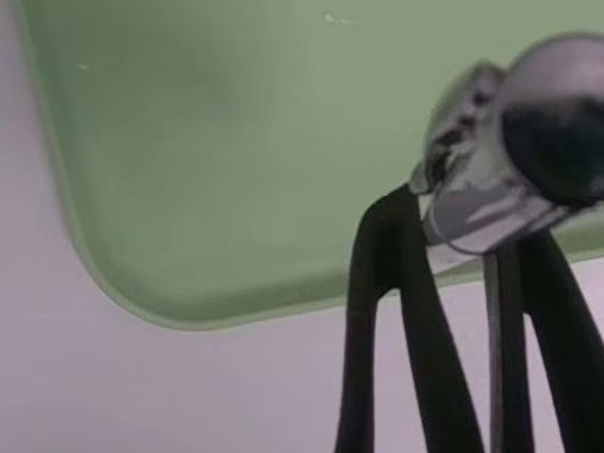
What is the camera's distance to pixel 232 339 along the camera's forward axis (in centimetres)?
28.1

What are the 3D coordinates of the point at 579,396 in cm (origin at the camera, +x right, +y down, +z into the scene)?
(2.8, 1.7, 8.9)

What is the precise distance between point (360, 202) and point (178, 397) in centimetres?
8.4

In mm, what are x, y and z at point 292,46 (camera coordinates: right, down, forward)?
(-2, -51, 261)

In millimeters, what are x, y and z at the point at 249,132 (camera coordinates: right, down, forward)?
(-14, -27, 266)

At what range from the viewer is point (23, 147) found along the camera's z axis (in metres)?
0.273

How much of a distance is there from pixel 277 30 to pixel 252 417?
0.390 ft

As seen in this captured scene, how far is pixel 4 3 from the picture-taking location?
26.6 centimetres

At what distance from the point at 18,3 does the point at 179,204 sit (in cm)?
7.2

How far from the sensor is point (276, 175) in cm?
26.8

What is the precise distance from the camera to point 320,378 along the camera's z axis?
282mm

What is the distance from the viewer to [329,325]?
10.97 inches

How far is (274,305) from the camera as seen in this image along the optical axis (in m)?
0.276

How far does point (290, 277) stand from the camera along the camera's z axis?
274mm

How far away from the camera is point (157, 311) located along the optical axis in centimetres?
27.7
